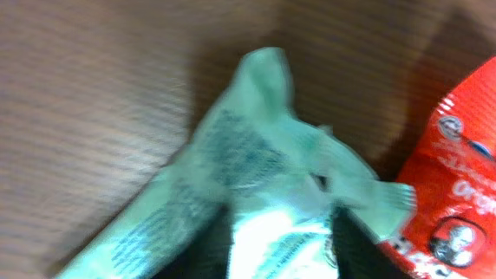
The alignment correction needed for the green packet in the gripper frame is 0.8 centimeters left and 2.1 centimeters up.
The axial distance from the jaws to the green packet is 0.8 centimeters.
